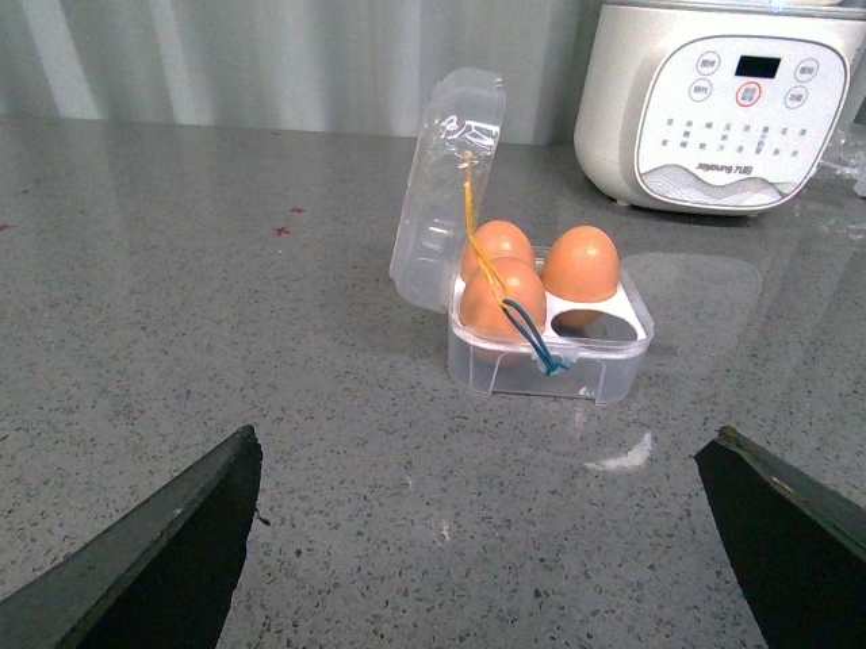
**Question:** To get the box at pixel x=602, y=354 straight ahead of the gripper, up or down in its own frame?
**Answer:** down

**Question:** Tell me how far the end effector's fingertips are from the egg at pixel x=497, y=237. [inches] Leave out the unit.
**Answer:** 7.9

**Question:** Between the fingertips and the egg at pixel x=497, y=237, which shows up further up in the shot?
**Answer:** the egg at pixel x=497, y=237

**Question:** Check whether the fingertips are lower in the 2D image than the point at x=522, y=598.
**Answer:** no

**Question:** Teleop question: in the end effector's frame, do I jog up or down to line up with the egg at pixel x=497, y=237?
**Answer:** down

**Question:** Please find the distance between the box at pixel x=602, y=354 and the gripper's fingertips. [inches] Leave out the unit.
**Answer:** 6.3

